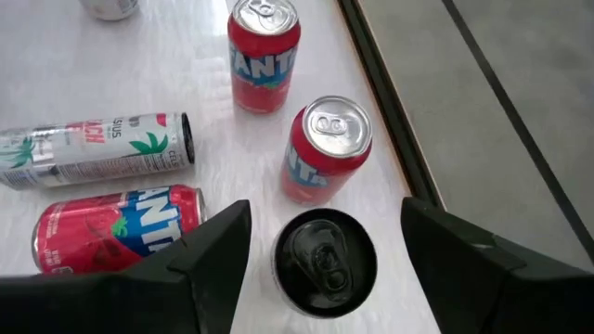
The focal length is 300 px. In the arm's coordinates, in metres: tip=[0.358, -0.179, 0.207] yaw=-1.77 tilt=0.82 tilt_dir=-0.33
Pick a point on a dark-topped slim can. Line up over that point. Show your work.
Dark-topped slim can: pixel (325, 258)
Where the gripper would land: (300, 249)
Gap right in the image ≈ 0.013 m
Gap up in the image ≈ -0.004 m
Image right, in the arm's axes = (cos(yaw), sin(yaw)) = (cos(-1.77), sin(-1.77)) = (-0.198, -0.980)
Image up, in the arm's axes = (-sin(yaw), cos(yaw)) = (0.980, -0.198)
Move = gap right × image right + gap up × image up = 0.013 × (-0.198, -0.980) + (-0.004) × (0.980, -0.198) = (-0.006, -0.012) m
New position = tip + move = (0.358, -0.179) + (-0.006, -0.012) = (0.352, -0.191) m
Length of the move = √((-0.006)² + (-0.012)²) = 0.013 m
Lined up already (within 0.02 m)? 0.013 < 0.02, so yes
